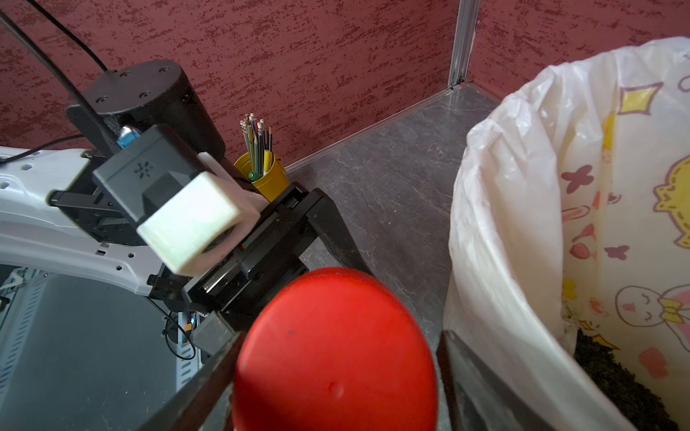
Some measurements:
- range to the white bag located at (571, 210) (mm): 220
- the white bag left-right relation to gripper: right
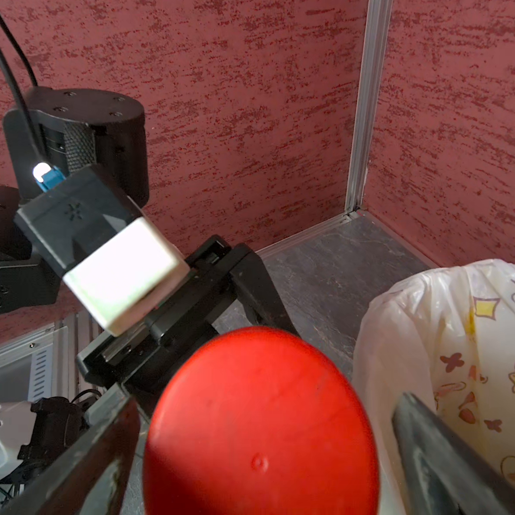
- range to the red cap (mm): 80
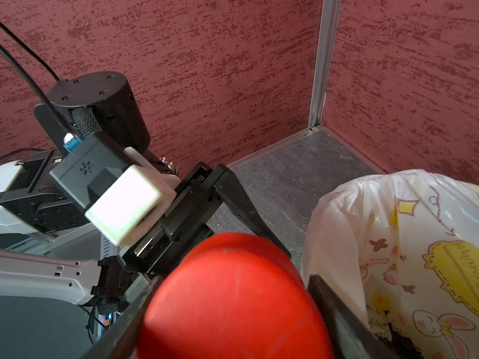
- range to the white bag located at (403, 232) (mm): 251
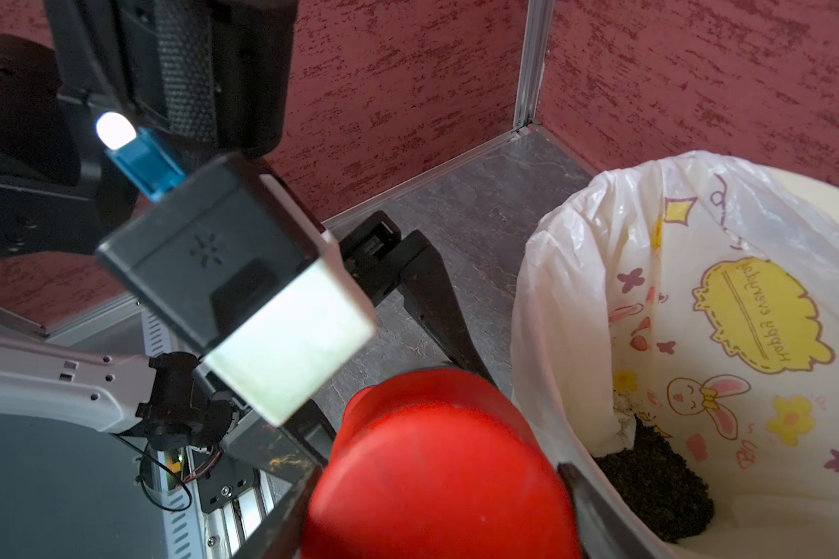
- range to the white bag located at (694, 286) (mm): 271
